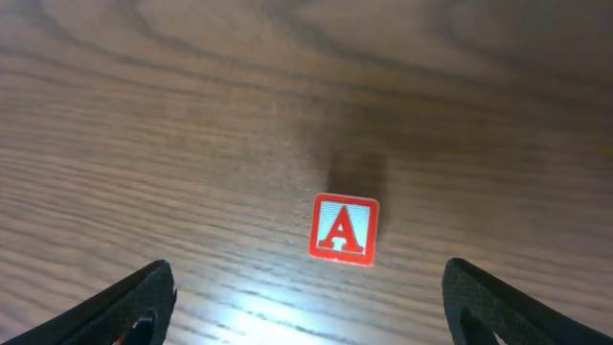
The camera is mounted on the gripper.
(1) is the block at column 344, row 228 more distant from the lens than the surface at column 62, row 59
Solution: no
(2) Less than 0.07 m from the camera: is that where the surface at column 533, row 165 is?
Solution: no
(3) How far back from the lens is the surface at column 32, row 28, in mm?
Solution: 219 mm
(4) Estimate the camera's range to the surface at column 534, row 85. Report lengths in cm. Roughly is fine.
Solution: 15 cm
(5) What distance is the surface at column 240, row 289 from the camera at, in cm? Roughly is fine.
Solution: 18 cm
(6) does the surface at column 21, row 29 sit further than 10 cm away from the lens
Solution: yes
